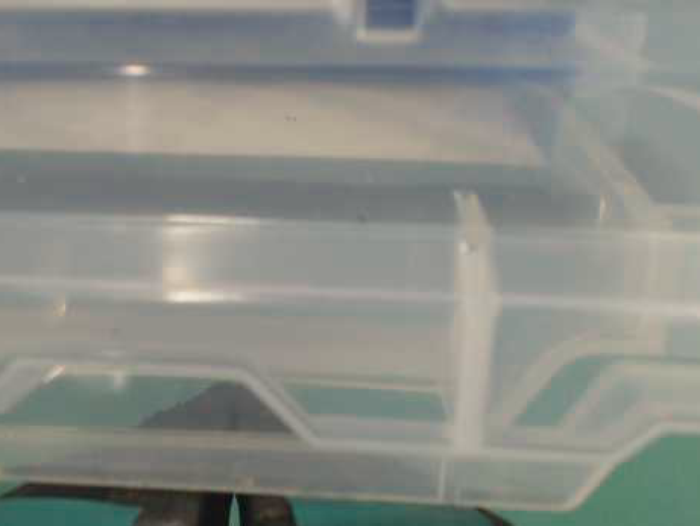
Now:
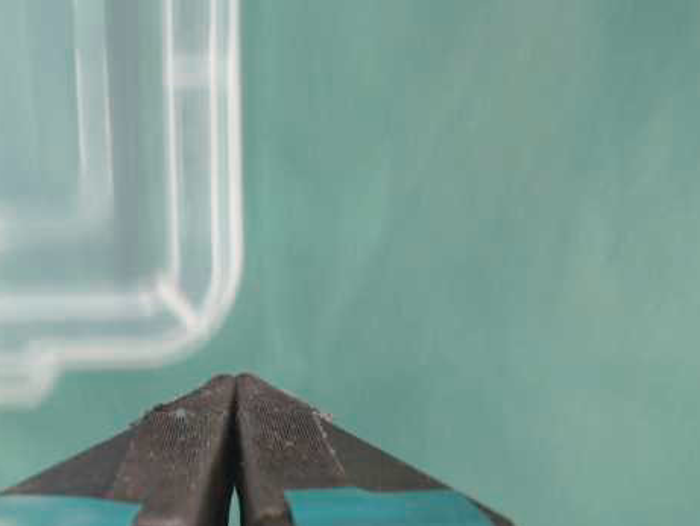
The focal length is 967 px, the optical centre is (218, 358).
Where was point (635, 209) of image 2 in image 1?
out of view
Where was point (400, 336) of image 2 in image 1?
out of view
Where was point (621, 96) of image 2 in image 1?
out of view
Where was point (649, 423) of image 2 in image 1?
out of view
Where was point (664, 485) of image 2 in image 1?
out of view
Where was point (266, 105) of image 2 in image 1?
out of view
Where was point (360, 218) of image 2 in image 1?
out of view
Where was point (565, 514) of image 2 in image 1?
out of view
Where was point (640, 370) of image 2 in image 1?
out of view
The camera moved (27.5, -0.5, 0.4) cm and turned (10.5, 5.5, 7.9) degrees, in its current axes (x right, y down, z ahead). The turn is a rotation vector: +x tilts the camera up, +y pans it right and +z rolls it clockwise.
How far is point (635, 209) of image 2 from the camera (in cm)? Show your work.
Same point in image 1: out of view, so can't triangulate
Depth ~ 27.6 cm
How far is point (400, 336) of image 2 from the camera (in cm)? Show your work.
Same point in image 1: out of view, so can't triangulate
Depth ~ 28.1 cm
